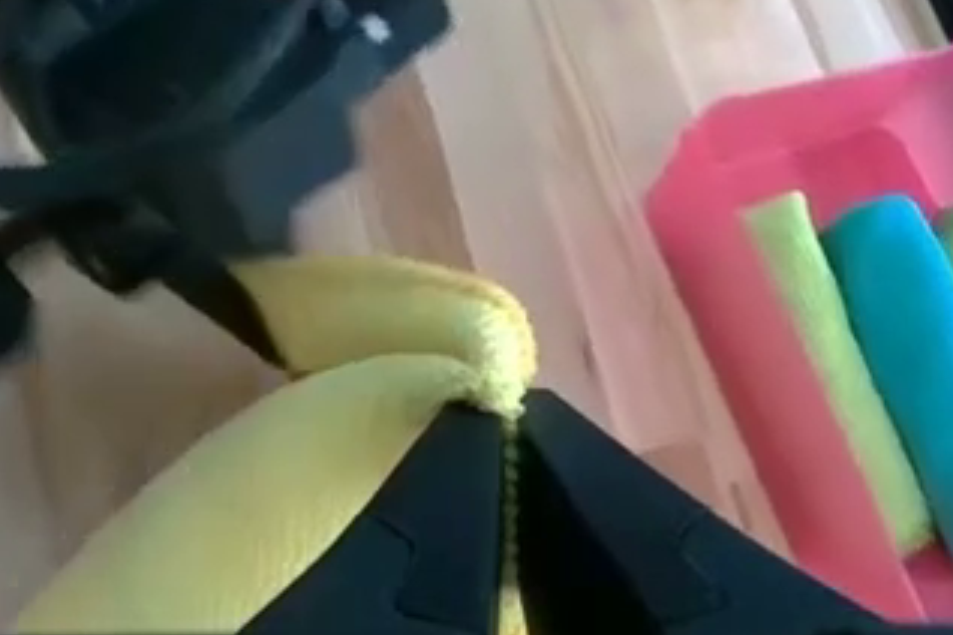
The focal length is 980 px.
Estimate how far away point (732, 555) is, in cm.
6.8
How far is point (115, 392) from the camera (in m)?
0.366
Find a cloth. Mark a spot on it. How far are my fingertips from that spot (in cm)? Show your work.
Where the fingertips would meet: at (507, 432), depth ≈ 10.9 cm
Cloth: at (780, 218), depth ≈ 42.2 cm
Forward = object depth - fingertip depth = 42.2 - 10.9 = 31.3 cm
Right of the fingertips ≈ 14.8 cm
Down from the fingertips ≈ -3.9 cm
Distance = √(forward² + right² + down²) = √(31.3² + 14.8² + (-3.9)²) = 34.8 cm
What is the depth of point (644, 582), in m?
0.064
